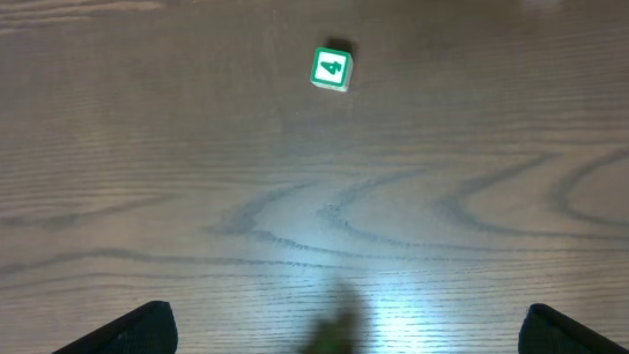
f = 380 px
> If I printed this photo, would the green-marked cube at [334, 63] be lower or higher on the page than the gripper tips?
higher
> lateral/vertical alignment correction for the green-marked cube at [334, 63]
left: 0.3 inches, then up: 1.1 inches
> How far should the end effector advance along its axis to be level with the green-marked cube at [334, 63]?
10.2 inches
